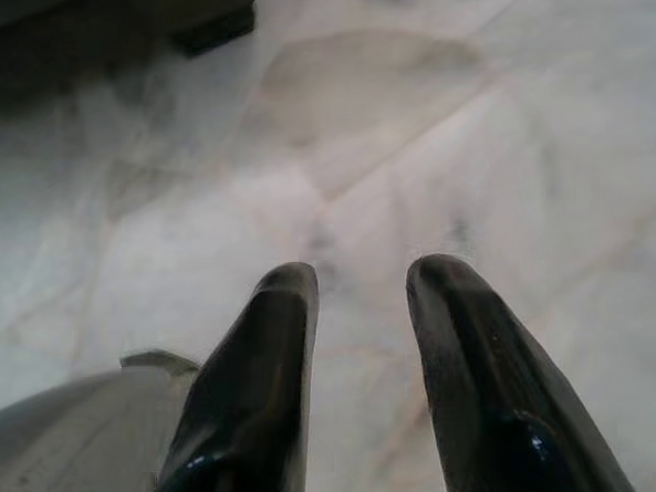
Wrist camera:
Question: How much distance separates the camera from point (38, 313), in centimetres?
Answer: 66 cm

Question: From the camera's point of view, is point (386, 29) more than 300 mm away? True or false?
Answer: true

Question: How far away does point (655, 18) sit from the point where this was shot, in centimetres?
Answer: 80 cm

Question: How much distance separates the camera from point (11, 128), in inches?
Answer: 32 in

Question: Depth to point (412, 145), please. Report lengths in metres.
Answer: 0.68 m

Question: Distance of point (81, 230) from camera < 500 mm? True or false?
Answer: false

